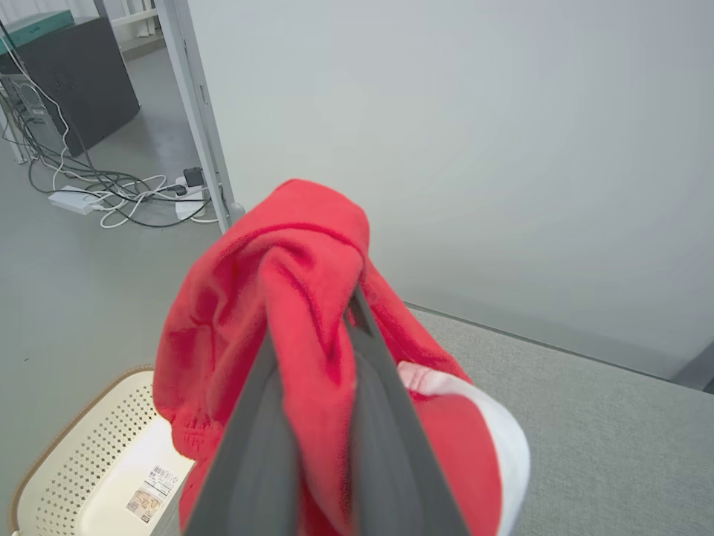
**Estimate the distance from the camera to the basket at (101, 446).**
about 22.9 inches

**I need to know which is nearer the camera, the spot at pixel (628, 343) or the spot at pixel (546, 430).**
the spot at pixel (546, 430)

**How far away from the viewer does the spot at pixel (410, 212) sit?**
about 26.2 inches

